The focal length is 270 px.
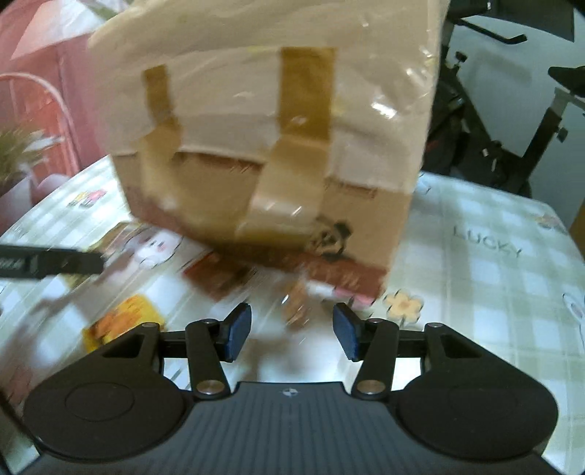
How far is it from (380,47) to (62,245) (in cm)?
38.5

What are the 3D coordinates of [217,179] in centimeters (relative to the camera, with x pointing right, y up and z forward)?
(-5.1, 4.4, 18.4)

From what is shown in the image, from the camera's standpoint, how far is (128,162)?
221mm

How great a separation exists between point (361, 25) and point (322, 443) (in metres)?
0.14

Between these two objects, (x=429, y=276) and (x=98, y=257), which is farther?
(x=429, y=276)

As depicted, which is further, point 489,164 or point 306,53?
point 489,164

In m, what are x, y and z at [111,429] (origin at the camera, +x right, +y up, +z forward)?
(-0.035, -0.037, 0.035)

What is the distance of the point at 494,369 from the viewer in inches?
2.02

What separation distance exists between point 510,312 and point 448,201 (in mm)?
174

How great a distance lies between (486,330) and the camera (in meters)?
0.16

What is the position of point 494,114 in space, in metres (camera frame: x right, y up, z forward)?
(0.960, 0.596, 0.914)

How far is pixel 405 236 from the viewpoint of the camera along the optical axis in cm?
25.0

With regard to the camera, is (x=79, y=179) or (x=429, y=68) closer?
(x=429, y=68)

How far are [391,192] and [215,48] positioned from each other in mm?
126

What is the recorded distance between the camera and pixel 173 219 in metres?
0.24

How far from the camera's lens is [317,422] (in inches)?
1.79

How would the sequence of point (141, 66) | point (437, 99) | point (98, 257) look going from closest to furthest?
1. point (141, 66)
2. point (98, 257)
3. point (437, 99)

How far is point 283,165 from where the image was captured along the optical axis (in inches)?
4.78

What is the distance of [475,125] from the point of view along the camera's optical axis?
0.83 m

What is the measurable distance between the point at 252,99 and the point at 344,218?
0.282 feet

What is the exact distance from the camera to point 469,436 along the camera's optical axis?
0.111 ft

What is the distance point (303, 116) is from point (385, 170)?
0.05 m

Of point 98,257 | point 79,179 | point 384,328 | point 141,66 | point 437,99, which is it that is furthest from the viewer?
point 437,99
